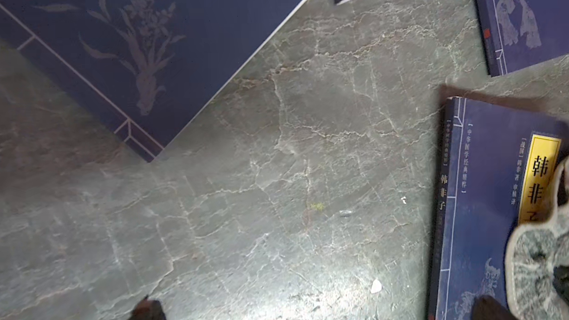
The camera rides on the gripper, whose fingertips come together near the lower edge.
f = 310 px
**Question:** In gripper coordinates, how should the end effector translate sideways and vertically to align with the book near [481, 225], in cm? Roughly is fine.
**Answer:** 13 cm right, 8 cm down

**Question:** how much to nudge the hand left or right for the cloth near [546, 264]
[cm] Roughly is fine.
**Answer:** 19 cm right

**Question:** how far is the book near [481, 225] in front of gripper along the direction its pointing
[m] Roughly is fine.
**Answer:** 0.13 m

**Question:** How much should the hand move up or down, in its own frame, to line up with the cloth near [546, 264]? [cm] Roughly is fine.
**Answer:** 12 cm down

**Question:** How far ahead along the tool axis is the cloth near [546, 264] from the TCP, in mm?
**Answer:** 124 mm

